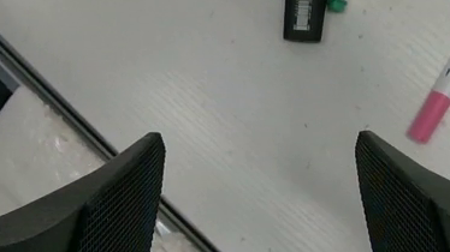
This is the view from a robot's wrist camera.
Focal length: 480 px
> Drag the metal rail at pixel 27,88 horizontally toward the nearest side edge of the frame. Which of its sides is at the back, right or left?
right
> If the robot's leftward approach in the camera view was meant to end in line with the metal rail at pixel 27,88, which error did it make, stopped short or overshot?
stopped short
